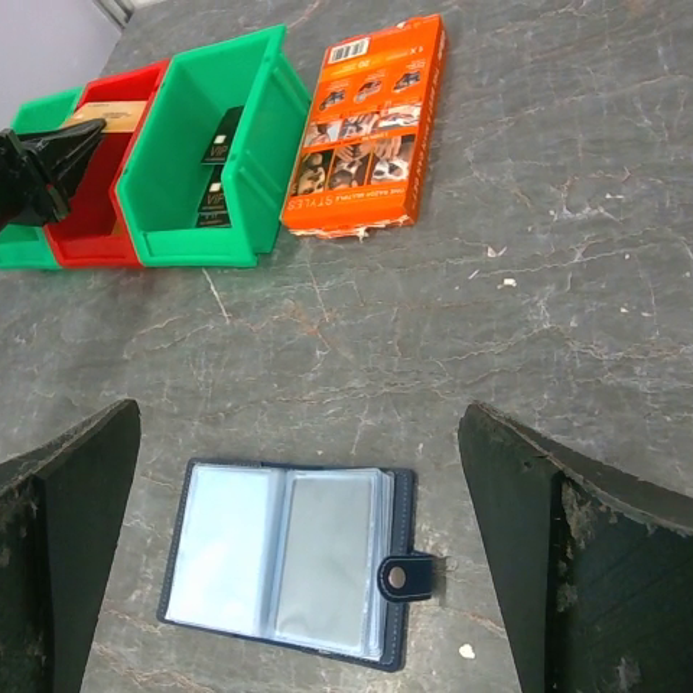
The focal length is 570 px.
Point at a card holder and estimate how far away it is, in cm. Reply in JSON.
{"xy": [280, 549], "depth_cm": 33.4}
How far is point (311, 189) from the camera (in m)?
0.416
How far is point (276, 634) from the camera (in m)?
0.315
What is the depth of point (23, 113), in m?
0.607
